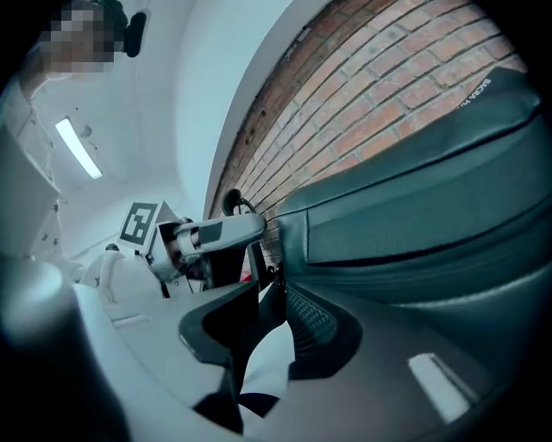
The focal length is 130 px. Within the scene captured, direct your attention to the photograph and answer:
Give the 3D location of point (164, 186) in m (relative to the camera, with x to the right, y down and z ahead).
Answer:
(-2.333, -0.663, 2.190)

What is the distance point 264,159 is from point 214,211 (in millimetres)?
1200

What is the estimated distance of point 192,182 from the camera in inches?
51.99

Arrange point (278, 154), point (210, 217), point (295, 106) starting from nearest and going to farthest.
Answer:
point (295, 106), point (278, 154), point (210, 217)

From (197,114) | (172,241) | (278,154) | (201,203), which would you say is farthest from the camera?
(201,203)

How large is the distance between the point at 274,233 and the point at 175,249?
66.3cm

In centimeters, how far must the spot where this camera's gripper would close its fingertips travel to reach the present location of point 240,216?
7.6

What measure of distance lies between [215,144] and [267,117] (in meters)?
0.326

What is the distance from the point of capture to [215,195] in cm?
126.8

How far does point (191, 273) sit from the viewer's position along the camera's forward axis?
0.479 feet

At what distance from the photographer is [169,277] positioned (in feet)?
0.374

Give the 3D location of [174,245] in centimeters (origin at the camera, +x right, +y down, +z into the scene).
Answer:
(-11.7, 3.1, 12.6)

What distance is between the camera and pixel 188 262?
0.142 metres

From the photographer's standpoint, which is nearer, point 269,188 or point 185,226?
point 185,226

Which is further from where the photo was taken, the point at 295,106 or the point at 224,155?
the point at 224,155

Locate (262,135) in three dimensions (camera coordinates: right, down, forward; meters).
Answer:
(-0.063, -0.389, 0.551)

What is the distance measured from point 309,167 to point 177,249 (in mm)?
462

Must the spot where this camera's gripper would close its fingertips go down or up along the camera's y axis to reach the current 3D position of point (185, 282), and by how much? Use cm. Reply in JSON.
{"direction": "down", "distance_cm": 2.1}

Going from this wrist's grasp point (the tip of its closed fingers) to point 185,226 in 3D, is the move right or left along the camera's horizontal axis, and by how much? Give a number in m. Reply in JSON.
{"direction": "left", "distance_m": 0.093}

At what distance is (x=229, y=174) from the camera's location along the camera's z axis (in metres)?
0.918

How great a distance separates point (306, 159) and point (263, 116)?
11.86 inches

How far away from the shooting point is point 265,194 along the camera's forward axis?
0.704m

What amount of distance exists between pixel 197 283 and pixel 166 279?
38 millimetres

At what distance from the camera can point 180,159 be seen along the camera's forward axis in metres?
1.366

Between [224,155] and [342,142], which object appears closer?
[342,142]

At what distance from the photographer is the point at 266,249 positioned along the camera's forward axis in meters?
0.939

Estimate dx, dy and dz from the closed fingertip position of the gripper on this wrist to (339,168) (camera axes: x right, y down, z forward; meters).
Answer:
(0.209, -0.212, 0.269)
